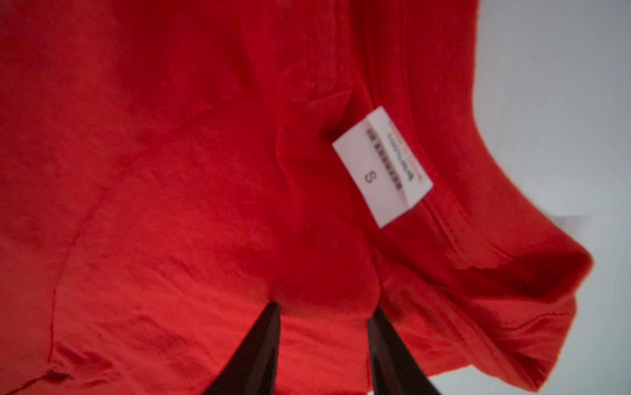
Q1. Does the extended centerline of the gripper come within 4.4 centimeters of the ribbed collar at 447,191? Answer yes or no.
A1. no

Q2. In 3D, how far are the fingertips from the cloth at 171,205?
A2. 7.3 centimeters

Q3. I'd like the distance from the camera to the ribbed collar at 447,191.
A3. 7.9 centimeters

